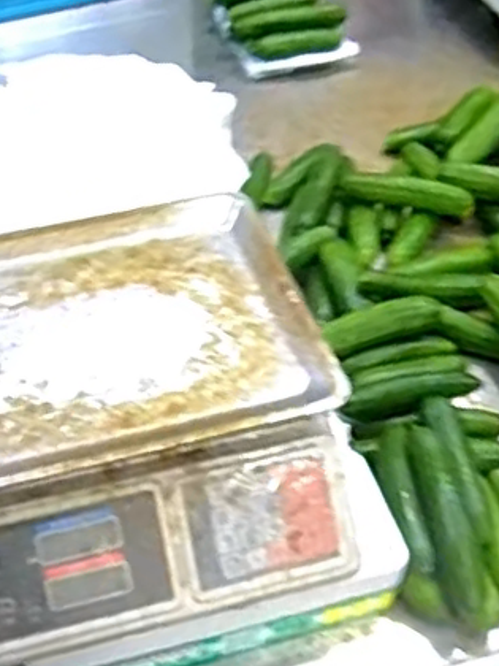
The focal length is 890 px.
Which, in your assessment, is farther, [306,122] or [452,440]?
[306,122]

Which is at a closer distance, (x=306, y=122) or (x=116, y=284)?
(x=116, y=284)

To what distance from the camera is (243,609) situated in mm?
626

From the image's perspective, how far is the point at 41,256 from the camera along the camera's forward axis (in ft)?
2.36

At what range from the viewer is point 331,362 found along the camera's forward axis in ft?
2.06

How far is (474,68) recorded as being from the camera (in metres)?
1.34

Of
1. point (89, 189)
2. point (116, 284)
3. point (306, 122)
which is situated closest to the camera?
point (116, 284)

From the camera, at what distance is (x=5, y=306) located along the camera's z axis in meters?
0.68

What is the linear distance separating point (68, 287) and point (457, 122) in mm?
604

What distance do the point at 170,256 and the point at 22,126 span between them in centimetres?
39.7

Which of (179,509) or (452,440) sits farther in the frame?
(452,440)

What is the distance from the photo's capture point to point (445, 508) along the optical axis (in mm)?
688

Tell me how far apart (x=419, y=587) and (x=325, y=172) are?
51.2 centimetres

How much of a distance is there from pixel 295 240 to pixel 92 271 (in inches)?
12.07

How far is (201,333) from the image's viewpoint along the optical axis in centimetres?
66.6

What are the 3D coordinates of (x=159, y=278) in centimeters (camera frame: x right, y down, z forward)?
(-7.3, -4.3, 71.0)

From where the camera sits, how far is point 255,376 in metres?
0.64

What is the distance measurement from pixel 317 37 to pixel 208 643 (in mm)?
897

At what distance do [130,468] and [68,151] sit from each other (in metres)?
0.53

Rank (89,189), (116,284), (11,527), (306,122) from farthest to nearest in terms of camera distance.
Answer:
(306,122) → (89,189) → (116,284) → (11,527)

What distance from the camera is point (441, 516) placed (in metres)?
0.69

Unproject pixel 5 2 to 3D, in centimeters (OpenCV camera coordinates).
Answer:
(-31.3, -42.2, 113.4)

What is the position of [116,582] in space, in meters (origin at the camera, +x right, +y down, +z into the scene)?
(-0.091, 0.169, 0.593)
